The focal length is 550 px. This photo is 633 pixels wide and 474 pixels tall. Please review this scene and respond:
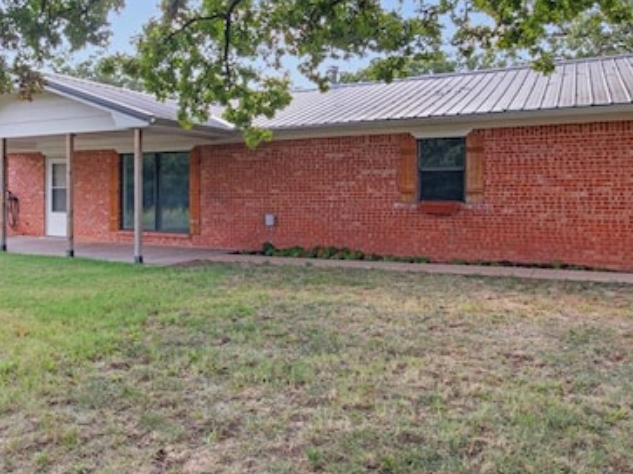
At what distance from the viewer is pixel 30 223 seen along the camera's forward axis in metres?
14.4

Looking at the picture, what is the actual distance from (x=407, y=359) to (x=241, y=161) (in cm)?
778

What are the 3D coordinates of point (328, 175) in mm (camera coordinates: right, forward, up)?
(208, 10817, 1242)

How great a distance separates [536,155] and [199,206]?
6820mm

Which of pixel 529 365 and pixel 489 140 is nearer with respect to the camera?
pixel 529 365

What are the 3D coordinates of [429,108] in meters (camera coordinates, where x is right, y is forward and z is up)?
(2.00, 9.94, 2.32)

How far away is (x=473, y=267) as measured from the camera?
9.48 m

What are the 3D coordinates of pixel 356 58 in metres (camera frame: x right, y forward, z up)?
(0.56, 7.86, 2.61)

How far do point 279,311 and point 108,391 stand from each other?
264cm

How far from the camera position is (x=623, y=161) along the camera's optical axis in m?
8.89

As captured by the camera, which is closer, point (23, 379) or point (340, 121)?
point (23, 379)

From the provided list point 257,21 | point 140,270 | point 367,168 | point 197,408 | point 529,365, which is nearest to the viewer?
point 197,408

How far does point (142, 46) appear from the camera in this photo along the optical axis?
7347 millimetres

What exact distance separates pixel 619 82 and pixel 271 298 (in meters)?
7.17

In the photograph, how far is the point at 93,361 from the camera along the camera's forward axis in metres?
4.33

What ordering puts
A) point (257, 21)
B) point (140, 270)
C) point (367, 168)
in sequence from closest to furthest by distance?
1. point (257, 21)
2. point (140, 270)
3. point (367, 168)

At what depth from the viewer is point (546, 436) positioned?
11.0 ft

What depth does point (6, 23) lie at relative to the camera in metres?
5.95

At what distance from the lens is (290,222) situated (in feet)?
36.8

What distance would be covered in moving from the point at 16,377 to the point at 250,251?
762 centimetres

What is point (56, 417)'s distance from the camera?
330cm

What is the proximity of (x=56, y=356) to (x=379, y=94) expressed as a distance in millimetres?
9411

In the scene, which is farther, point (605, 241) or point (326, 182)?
point (326, 182)
